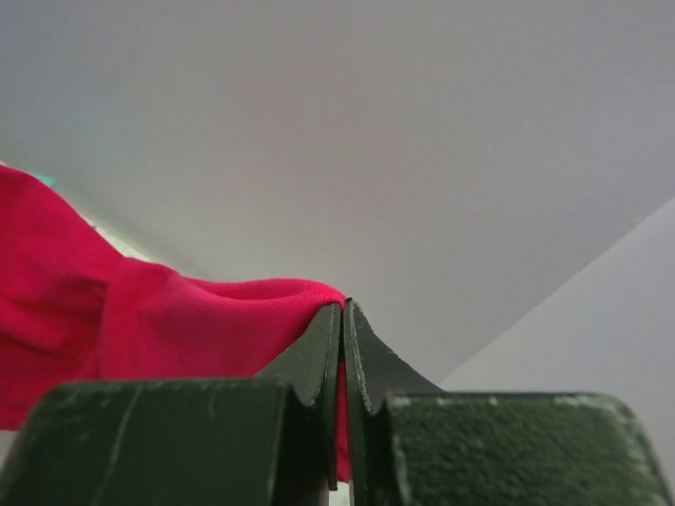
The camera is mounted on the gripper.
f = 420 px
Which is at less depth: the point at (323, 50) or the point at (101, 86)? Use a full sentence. Looking at the point at (323, 50) and the point at (101, 86), the camera sits closer to the point at (323, 50).
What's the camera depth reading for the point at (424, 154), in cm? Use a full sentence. Seen from the camera, the point at (424, 154) lies at a depth of 65.7 cm.
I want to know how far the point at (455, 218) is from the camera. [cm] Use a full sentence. The distance from the camera to the point at (455, 218) is 69.8 cm.
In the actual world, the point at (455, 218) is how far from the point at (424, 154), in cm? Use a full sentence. The distance separating the point at (455, 218) and the point at (424, 154) is roughly 12.1 cm.
